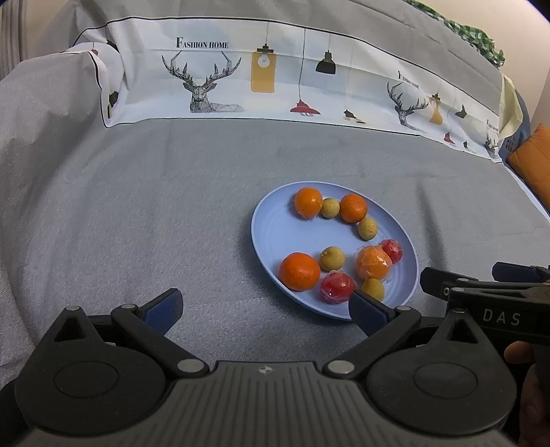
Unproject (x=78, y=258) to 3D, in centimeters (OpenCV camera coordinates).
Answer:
(-20.3, 3.1, 21.7)

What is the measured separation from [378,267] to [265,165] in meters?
0.237

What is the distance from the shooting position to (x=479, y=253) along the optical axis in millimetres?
332

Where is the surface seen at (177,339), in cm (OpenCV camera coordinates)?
(-7.6, 9.2, 19.1)

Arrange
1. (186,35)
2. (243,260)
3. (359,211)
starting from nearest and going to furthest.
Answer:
(243,260) < (359,211) < (186,35)

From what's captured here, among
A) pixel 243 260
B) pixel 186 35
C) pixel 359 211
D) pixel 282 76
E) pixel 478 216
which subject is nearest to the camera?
pixel 243 260

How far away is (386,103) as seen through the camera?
659 millimetres

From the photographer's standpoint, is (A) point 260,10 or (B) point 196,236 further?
(A) point 260,10

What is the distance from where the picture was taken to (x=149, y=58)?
440mm

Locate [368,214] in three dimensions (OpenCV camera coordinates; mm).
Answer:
(136, -22, 332)

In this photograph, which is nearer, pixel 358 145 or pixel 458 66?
pixel 358 145

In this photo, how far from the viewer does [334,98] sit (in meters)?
0.628

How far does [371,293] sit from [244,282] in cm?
12.4

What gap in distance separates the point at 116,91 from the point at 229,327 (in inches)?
21.19

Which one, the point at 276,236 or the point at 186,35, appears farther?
the point at 186,35

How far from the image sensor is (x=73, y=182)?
0.286m

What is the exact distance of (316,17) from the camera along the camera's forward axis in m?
0.482

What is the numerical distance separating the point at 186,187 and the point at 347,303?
243 millimetres

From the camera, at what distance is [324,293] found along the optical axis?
0.231 meters

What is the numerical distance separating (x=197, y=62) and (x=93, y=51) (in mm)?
258

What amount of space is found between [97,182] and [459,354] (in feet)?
1.330

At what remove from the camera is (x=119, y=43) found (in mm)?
392

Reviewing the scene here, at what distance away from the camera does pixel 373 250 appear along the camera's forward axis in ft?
0.830
